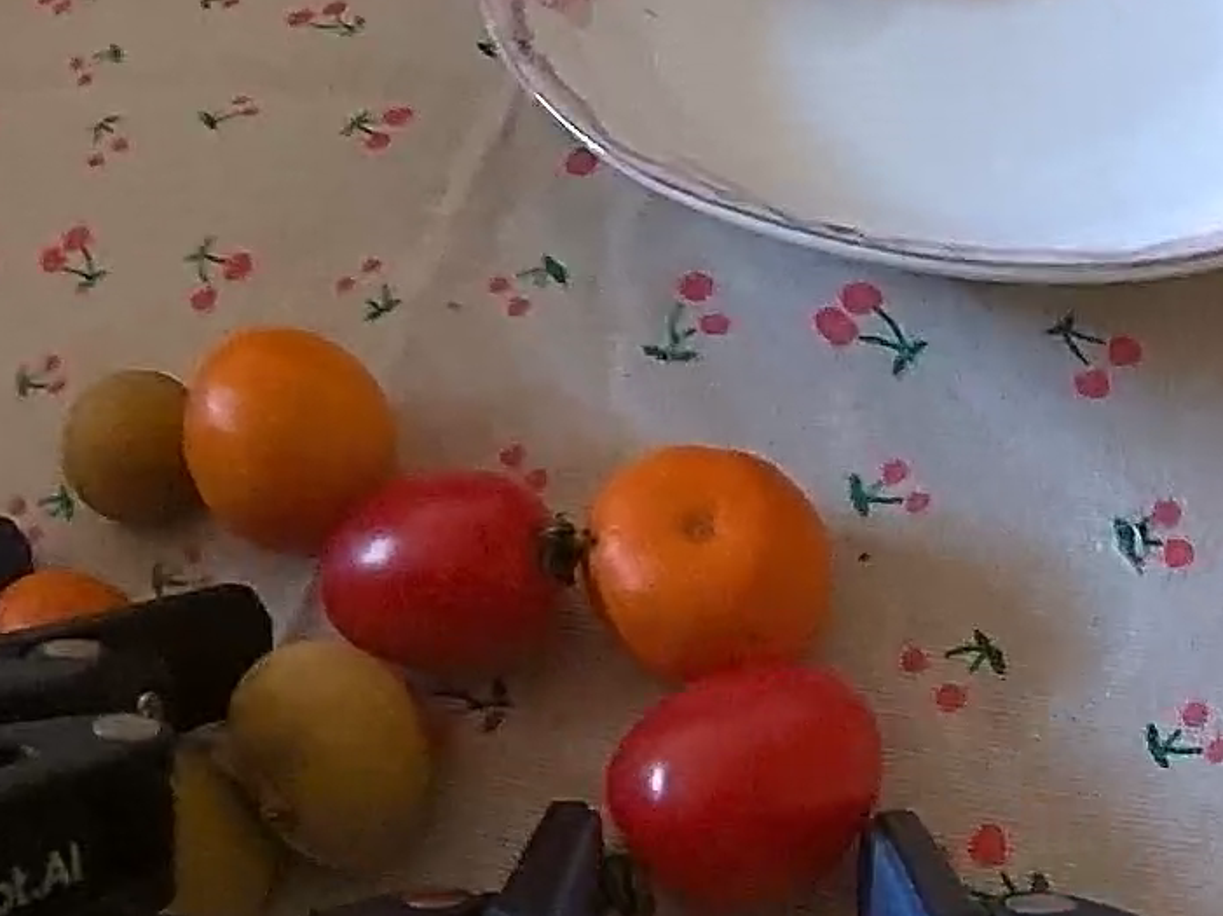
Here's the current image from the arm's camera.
Looking at the red tomato seen at (747, 777), how wide is it? Answer: 3.4 cm wide.
I need the actual distance from the red tomato seen at (747, 777) to the white floral plate seen at (1164, 61), not the on-screen one. Answer: roughly 16.0 cm
What's the distance from my viewpoint to the red tomato seen at (747, 777)? Answer: It's 15.4 cm away.
How far does the white floral plate lie from the point of view of this shot? Answer: It's about 22.5 cm away.
